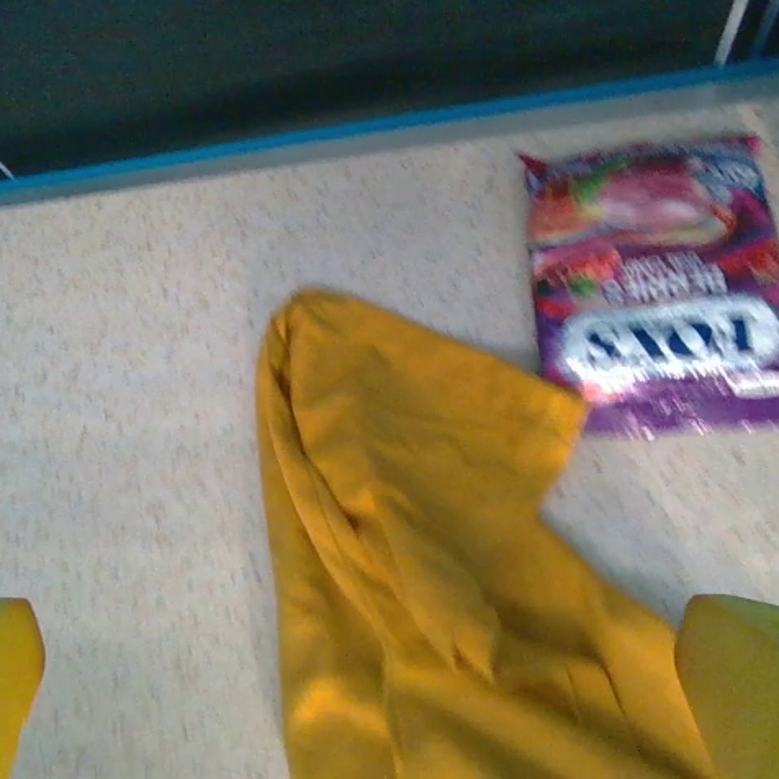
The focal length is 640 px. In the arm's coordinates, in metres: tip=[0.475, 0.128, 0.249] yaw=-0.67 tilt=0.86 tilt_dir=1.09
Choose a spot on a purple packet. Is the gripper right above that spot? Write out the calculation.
Purple packet: pixel (670, 316)
Where the gripper would land: (454, 640)
Error right in the image ≈ 0.110 m
Error up in the image ≈ 0.142 m
Image right, in the arm's axes = (cos(yaw), sin(yaw)) = (cos(-0.67), sin(-0.67)) = (0.784, -0.621)
Image up, in the arm's axes = (-sin(yaw), cos(yaw)) = (0.621, 0.784)
Move = error right · image right + error up · image up = 0.110 · (0.784, -0.621) + 0.142 · (0.621, 0.784) = (0.174, 0.043) m
New position = tip + move = (0.475, 0.128) + (0.174, 0.043) = (0.649, 0.171) m
Length of the move = √(0.174² + 0.043²) = 0.179 m
Lined up (within 0.02 m)? 0.179 ≥ 0.02, so no
